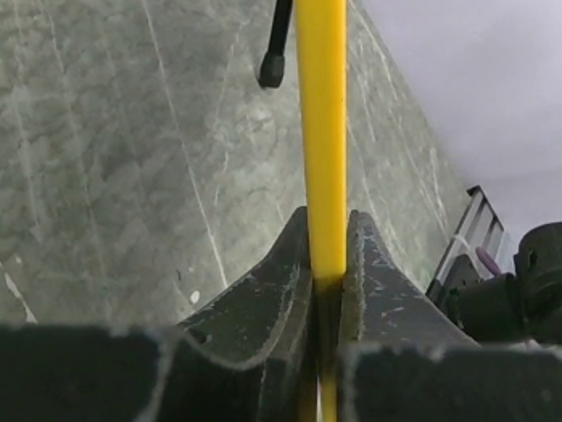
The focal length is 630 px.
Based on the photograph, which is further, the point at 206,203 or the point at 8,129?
the point at 206,203

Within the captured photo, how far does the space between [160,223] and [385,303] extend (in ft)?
0.886

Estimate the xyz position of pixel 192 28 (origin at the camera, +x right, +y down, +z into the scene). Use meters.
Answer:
(-0.061, -0.128, 0.442)

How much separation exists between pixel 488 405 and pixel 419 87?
81.3 centimetres

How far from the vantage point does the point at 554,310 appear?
0.488 meters

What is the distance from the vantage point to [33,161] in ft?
0.986

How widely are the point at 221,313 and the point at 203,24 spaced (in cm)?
39.8

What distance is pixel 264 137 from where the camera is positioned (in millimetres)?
461

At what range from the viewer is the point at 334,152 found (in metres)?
0.085

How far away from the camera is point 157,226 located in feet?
1.130

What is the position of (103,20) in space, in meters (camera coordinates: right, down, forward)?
(-0.102, -0.112, 0.374)

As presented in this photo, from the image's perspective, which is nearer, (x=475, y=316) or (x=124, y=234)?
(x=124, y=234)

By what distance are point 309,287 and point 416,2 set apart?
2.446 feet

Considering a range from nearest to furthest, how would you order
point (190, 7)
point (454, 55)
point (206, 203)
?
point (206, 203) → point (190, 7) → point (454, 55)

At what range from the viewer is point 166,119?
0.383 metres

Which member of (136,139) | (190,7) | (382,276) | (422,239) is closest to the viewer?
(382,276)

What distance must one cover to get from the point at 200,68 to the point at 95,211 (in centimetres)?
15.4

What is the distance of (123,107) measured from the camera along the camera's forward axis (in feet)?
1.178

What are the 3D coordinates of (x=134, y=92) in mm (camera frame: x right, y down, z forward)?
(-83, -69, 371)

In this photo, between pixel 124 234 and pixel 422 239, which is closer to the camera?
pixel 124 234

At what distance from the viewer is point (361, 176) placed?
22.18 inches

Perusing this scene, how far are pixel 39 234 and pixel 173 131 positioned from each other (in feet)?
0.387

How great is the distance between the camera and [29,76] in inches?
12.48
